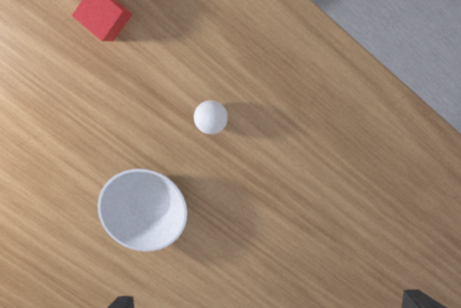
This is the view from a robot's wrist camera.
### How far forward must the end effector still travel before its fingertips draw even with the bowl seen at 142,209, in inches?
roughly 13.5 in

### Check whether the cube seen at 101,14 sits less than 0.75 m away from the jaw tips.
yep

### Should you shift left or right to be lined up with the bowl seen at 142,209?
left

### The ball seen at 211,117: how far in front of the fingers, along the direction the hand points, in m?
roughly 0.297 m

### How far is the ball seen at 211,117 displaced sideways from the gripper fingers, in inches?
left: 1.0 in

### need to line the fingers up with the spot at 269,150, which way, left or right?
right

